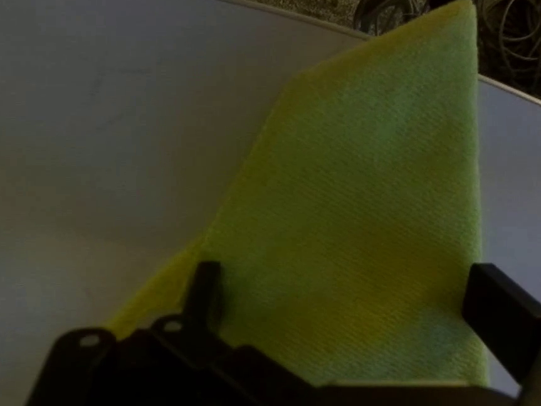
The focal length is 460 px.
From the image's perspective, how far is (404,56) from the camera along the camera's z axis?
151 millimetres

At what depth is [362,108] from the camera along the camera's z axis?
0.495 feet

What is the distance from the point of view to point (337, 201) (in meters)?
0.155

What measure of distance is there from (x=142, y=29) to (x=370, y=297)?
114 millimetres

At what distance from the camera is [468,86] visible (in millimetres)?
152

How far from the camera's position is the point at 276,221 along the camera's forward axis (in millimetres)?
155

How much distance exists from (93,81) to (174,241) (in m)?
0.057

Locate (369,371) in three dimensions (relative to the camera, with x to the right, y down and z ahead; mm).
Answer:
(33, 57, 154)

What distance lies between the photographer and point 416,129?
6.03 inches

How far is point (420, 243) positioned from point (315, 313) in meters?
0.043

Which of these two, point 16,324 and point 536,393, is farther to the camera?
point 16,324

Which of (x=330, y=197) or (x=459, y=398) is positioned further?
(x=330, y=197)

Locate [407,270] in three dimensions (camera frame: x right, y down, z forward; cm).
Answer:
(4.7, 2.3, 15.8)

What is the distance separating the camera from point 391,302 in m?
0.157

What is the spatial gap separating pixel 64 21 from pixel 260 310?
0.362 ft

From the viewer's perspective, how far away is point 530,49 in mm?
887

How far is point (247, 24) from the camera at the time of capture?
0.148m

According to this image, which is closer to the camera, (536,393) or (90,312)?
(536,393)

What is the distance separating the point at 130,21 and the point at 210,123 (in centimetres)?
3.9

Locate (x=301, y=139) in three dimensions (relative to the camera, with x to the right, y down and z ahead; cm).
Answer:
(1.0, -2.1, 15.2)

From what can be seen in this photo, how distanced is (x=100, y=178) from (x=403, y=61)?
0.105 m
